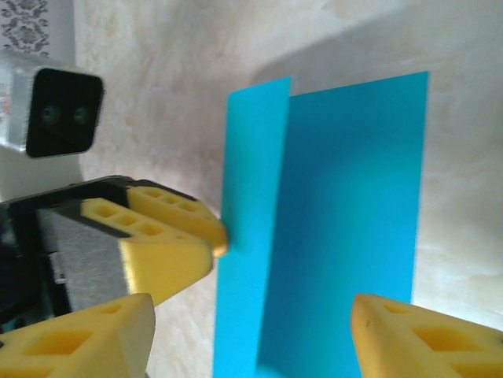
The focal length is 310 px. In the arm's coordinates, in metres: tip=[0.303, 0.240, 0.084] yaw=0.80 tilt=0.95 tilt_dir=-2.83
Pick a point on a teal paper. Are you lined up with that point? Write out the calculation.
Teal paper: pixel (320, 205)
Going straight down, the gripper lands at: (378, 264)
Gap right in the image ≈ -0.032 m
Gap up in the image ≈ 0.025 m
Image right, in the arm's axes = (cos(yaw), sin(yaw)) = (cos(0.80), sin(0.80)) = (0.697, 0.717)
Image up, in the arm's axes = (-sin(yaw), cos(yaw)) = (-0.717, 0.697)
Move = gap right × image right + gap up × image up = -0.032 × (0.697, 0.717) + 0.025 × (-0.717, 0.697) = (-0.040, -0.006) m
New position = tip + move = (0.303, 0.240) + (-0.040, -0.006) = (0.263, 0.234) m
Length of the move = √((-0.040)² + (-0.006)²) = 0.040 m
Lined up (within 0.02 m)? 0.040 ≥ 0.02, so no
